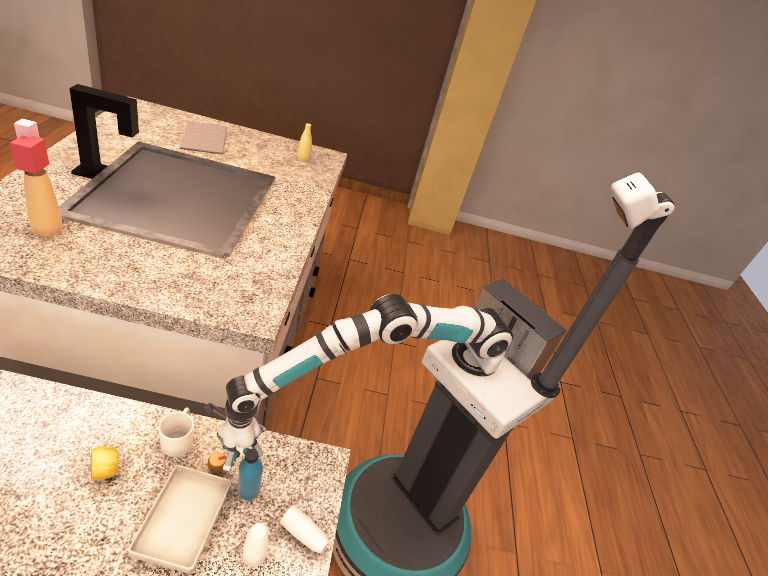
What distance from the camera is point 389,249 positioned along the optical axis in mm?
4151

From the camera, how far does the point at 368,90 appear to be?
13.987 feet

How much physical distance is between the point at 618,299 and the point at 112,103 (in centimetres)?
386.5

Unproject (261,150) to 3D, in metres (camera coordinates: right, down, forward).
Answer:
(-0.690, -0.774, 2.949)

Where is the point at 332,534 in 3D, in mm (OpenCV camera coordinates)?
(-137, 656, 1392)

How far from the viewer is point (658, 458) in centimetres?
310.8

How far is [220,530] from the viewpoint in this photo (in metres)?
1.336

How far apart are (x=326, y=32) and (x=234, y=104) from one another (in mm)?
1016

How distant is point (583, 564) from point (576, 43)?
11.016 feet

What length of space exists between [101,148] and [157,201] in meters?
0.535

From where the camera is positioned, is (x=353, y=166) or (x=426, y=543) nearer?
(x=426, y=543)

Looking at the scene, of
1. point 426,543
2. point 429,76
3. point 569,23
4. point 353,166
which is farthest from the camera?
point 353,166

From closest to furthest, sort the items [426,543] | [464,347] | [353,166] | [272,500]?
[272,500], [464,347], [426,543], [353,166]

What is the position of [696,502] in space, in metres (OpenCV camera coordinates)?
(1.744, 1.197, 2.922)

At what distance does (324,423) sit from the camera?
2766mm

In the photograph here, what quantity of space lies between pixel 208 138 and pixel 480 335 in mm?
2137

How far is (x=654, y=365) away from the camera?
3.782 m

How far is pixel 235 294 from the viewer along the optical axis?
2010 millimetres

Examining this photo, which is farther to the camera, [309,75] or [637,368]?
[309,75]

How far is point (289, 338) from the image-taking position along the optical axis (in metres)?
2.733

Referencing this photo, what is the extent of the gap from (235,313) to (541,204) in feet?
11.035

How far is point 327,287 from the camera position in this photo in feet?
11.883

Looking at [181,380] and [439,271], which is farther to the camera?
[439,271]
